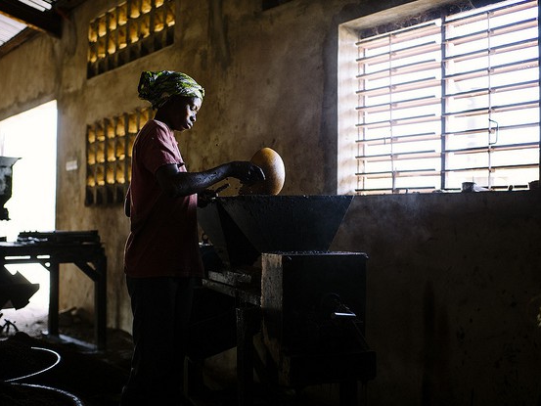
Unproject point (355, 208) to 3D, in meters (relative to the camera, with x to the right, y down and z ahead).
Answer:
(0.58, 0.04, 3.60)

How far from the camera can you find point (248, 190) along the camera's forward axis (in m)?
2.93

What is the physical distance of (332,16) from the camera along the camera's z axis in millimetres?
3764

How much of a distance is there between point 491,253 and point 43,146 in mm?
9885

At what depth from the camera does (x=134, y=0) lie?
238 inches

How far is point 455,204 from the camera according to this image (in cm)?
312

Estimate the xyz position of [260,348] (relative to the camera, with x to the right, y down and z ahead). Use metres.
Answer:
(-0.08, 1.14, 4.12)

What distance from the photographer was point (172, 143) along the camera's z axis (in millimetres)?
2677

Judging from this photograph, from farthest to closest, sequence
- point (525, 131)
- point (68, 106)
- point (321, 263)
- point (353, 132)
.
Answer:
point (68, 106) > point (353, 132) > point (525, 131) > point (321, 263)

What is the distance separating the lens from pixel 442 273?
3.17m

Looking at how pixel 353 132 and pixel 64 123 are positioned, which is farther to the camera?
pixel 64 123

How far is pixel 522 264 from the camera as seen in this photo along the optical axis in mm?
2856

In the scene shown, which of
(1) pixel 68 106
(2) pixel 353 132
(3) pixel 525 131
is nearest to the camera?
(3) pixel 525 131

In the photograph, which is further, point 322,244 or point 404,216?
point 404,216

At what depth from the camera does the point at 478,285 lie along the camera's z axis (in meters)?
3.03

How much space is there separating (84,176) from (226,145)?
118 inches

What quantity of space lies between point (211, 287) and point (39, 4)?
6.31m

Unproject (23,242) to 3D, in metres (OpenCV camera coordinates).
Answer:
(-2.42, 0.38, 5.13)

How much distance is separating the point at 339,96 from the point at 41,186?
873cm

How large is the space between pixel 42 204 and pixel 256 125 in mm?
7648

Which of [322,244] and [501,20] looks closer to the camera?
[322,244]

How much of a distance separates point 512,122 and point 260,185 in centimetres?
151

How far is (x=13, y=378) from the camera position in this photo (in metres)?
3.10
